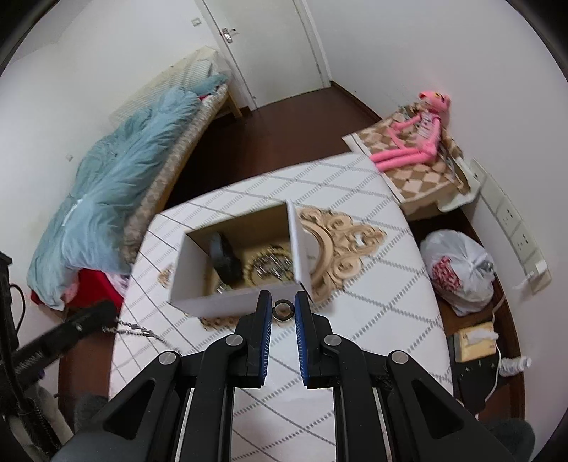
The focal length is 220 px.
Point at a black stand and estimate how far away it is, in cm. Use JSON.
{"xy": [223, 261], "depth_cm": 29.5}
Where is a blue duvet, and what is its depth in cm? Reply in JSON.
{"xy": [117, 177], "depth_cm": 57.6}
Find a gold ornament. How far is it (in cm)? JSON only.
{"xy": [340, 245], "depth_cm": 30.5}
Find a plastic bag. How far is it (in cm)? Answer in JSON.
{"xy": [461, 269], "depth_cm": 42.9}
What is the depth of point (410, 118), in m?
0.69
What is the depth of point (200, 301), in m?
0.24
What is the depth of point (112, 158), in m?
1.36
